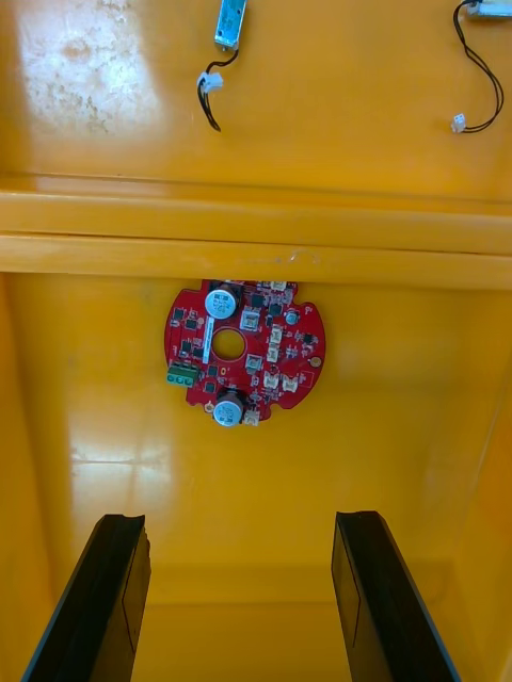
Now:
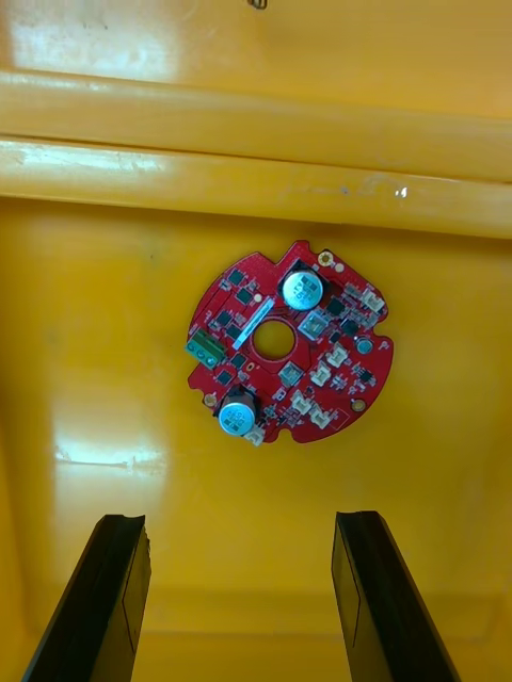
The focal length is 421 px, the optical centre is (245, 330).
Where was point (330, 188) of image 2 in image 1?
[267, 256]
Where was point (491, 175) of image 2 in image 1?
[377, 242]
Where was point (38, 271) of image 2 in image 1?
[59, 310]
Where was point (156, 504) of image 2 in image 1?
[159, 493]
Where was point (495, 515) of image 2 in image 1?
[438, 490]
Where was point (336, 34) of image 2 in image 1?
[277, 129]
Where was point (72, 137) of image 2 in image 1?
[90, 231]
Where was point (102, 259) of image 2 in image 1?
[108, 299]
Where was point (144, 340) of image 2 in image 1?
[143, 360]
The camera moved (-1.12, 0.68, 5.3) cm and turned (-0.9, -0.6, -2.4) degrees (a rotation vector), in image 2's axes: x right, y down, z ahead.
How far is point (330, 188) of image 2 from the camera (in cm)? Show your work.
Match in image 1: (267, 256)
Lens distortion: small
Without the rotation = (267, 256) rotated by (0.9, 0.6, 2.4) degrees = (275, 250)
Parallax in y = 250 - 188 = 62 px
Pixels from centre = 250 - 330 = -80 px
Depth = (focal length * move down - pixels from centre * move ahead) / parallax = (421 * 0.68 - (-80) * 5.3) / 62 = (286.28 - (-424)) / 62 = 710.28 / 62 = 11.5 cm
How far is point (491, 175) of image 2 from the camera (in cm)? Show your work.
Match in image 1: (377, 242)
Lens distortion: small
Without the rotation = (377, 242) rotated by (0.9, 0.6, 2.4) degrees = (386, 241)
Parallax in x = 386 - 491 = -105 px
Pixels from centre = 386 - 245 = 141 px
Depth = (focal length * move right - pixels from centre * move ahead) / parallax = (421 * (-1.12) - 141 * 5.3) / (-105) = (-471.52 - 747.3) / (-105) = -1218.82 / (-105) = 11.6 cm
